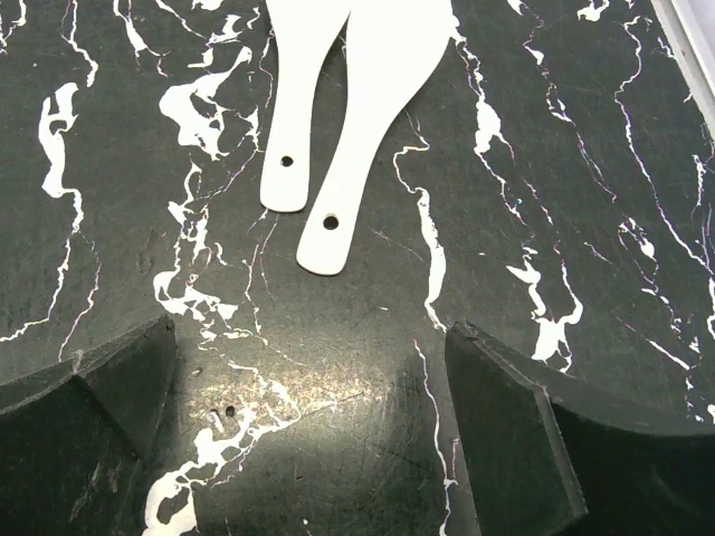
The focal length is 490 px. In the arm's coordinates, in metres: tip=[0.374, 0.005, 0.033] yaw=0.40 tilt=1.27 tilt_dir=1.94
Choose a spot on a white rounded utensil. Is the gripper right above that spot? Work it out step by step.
White rounded utensil: pixel (401, 30)
Going straight down, the gripper lands at: (302, 347)
Error right in the picture ≈ 0.040 m
Error up in the picture ≈ 0.139 m
Picture right, in the arm's axes = (cos(yaw), sin(yaw)) = (cos(0.40), sin(0.40)) = (0.921, 0.389)
Picture up, in the arm's axes = (-sin(yaw), cos(yaw)) = (-0.389, 0.921)
Move = error right × picture right + error up × picture up = 0.040 × (0.921, 0.389) + 0.139 × (-0.389, 0.921) = (-0.017, 0.144) m
New position = tip + move = (0.374, 0.005) + (-0.017, 0.144) = (0.357, 0.149) m
Length of the move = √((-0.017)² + 0.144²) = 0.145 m
Lined up (within 0.02 m)? 0.145 ≥ 0.02, so no
